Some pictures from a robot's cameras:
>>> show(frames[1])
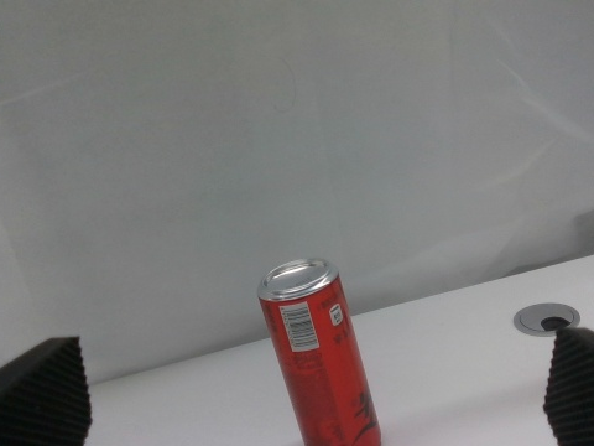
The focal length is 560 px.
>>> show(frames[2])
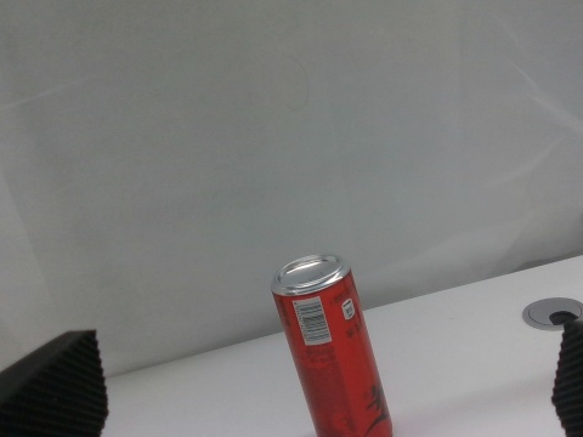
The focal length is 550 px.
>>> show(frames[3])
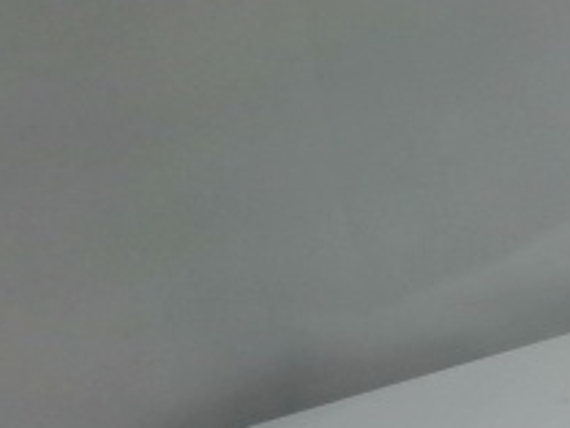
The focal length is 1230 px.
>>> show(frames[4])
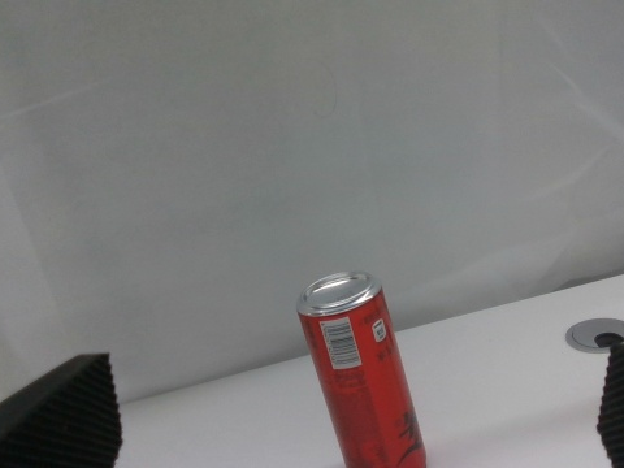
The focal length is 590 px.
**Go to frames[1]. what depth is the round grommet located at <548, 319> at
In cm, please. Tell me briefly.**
49.6 centimeters.

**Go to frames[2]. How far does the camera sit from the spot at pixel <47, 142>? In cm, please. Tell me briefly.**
Roughly 54.8 centimeters.

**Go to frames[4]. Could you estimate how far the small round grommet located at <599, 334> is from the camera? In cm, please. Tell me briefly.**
Roughly 48.7 centimeters from the viewpoint.

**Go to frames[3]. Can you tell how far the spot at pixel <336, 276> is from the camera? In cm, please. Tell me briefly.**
61.3 centimeters from the camera.

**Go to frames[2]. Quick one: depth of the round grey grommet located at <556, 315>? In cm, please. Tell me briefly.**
Depth: 48.9 centimeters.

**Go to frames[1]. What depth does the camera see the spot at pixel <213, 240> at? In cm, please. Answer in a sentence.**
The depth is 58.8 centimeters.

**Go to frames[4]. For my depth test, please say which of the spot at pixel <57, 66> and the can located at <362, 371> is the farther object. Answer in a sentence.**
The spot at pixel <57, 66> is the farther one.

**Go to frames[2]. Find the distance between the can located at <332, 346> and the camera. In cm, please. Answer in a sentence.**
Its depth is about 34.4 centimeters.

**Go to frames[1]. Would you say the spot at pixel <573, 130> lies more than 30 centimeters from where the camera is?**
Yes

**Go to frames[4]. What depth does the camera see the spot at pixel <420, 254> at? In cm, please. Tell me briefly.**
Roughly 60.7 centimeters from the viewpoint.

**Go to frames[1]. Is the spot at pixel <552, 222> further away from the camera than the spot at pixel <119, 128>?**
Yes

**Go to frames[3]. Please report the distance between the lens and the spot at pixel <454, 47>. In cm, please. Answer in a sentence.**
Its depth is about 58.7 centimeters.

